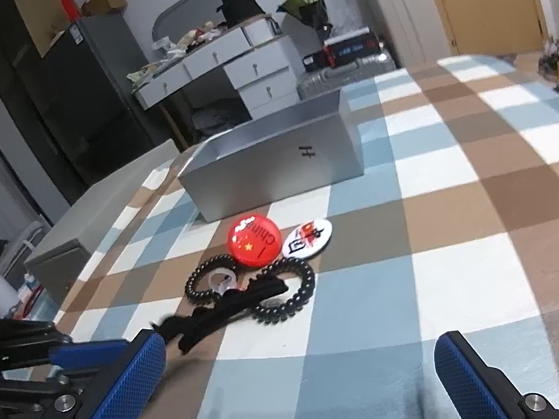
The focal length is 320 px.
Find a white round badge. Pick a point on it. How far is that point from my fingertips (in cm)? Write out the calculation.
Where the fingertips would meet: pixel (304, 328), depth ≈ 12.9 cm
White round badge: pixel (312, 236), depth ≈ 23.9 cm
Forward = object depth − fingertip depth = 23.9 − 12.9 = 11.0 cm
Right of the fingertips ≈ 0.6 cm
Down from the fingertips ≈ -3.9 cm
Total distance = √(forward² + right² + down²) = √(11.0² + 0.6² + (-3.9)²) = 11.7 cm
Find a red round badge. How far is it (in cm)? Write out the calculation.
Location: (254, 240)
Opposite edges: (236, 259), (272, 222)
Size in pixels = √((272 − 236)² + (259 − 222)²) = 52 px
Actual size ≈ 4.1 cm
Depth = focal length × actual size ÷ size in pixels = 320 × 4.1 ÷ 52 = 25.2 cm
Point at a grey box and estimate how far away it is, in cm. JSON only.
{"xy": [306, 146], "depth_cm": 27.8}
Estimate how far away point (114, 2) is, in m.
1.511
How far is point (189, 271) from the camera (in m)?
0.292
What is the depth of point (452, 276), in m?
0.167
